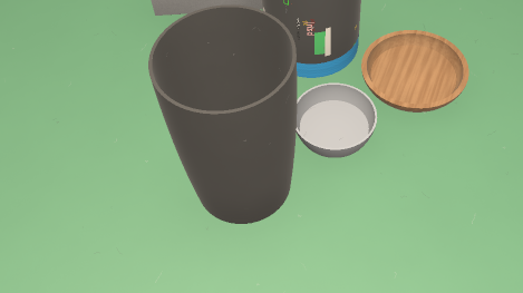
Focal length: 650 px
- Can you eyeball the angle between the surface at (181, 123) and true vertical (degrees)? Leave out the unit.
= 1
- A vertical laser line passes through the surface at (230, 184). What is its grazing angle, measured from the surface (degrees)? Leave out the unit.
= 4
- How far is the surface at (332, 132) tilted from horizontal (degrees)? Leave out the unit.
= 0
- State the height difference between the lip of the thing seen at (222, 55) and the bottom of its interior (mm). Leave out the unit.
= 114
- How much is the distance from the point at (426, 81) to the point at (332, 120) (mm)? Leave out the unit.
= 74
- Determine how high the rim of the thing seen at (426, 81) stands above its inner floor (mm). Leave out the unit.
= 9
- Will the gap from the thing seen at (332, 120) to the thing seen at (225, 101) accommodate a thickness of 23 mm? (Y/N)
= N
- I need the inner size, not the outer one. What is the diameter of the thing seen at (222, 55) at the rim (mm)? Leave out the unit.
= 71
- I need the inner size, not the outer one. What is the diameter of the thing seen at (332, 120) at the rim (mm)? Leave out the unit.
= 53
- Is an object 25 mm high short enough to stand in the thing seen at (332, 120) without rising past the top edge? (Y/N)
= N
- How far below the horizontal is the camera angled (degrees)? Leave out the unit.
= 55
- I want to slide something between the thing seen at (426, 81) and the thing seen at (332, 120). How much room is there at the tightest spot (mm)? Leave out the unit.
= 8
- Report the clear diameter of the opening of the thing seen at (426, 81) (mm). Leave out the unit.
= 67
